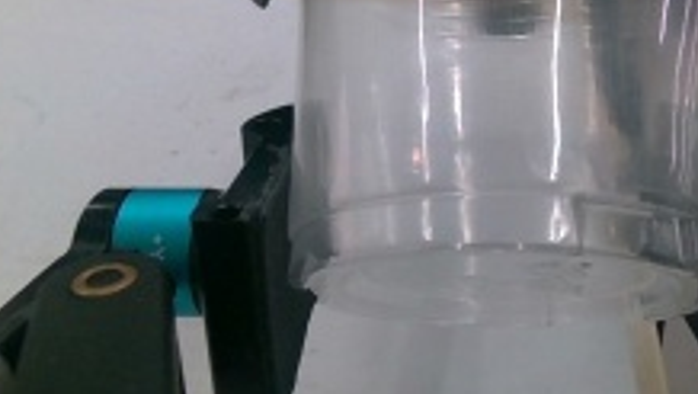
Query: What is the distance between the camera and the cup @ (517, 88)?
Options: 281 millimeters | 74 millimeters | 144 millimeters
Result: 74 millimeters
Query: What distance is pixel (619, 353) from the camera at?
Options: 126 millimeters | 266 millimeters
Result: 266 millimeters
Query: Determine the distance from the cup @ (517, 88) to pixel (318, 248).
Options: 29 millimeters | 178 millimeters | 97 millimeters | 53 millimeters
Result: 29 millimeters
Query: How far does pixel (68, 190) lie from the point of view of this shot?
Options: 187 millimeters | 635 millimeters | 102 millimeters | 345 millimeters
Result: 345 millimeters
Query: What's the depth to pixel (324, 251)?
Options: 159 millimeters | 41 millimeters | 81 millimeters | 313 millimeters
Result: 81 millimeters
